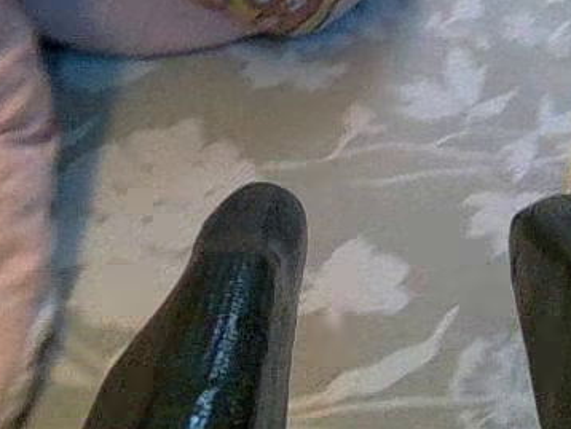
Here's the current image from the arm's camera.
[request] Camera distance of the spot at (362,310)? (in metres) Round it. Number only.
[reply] 0.29
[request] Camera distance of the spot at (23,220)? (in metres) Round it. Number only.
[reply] 0.28
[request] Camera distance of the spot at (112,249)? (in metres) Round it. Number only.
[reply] 0.31
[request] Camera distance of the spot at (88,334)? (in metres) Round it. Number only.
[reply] 0.28
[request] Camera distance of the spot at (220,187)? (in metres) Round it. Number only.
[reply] 0.33
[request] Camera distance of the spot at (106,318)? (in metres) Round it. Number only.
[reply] 0.29
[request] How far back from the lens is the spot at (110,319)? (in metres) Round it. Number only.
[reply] 0.29
